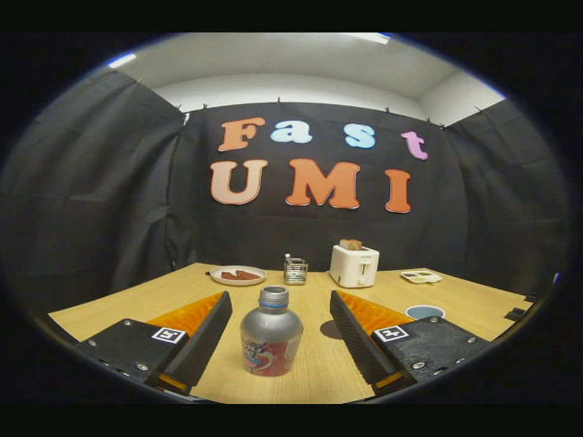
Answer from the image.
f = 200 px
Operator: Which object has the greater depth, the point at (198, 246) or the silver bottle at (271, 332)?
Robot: Farther: the point at (198, 246)
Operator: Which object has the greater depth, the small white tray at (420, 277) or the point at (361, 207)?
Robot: Farther: the point at (361, 207)
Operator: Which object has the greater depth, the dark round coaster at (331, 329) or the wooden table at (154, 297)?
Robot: Farther: the wooden table
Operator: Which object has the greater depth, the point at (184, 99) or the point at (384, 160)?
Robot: Farther: the point at (184, 99)
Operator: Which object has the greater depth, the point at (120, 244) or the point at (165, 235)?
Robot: Farther: the point at (165, 235)
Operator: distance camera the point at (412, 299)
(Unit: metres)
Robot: It's roughly 0.469 m from the lens.
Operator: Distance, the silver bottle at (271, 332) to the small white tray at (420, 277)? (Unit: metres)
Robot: Somewhere around 0.742 m.
